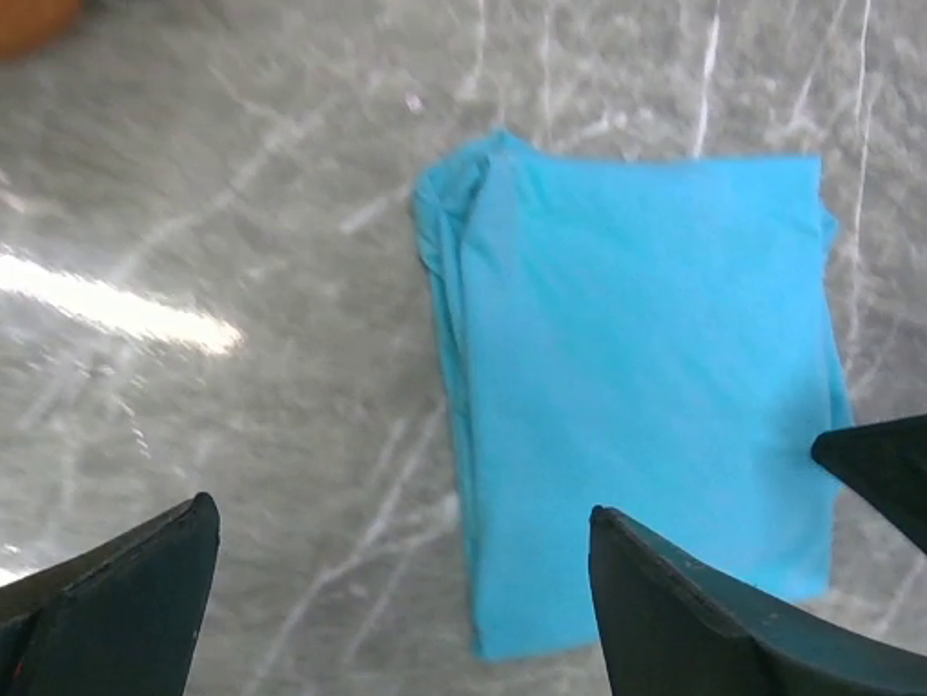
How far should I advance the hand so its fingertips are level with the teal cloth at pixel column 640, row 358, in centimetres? 16 centimetres
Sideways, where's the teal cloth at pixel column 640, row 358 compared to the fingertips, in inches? Right by 4 inches
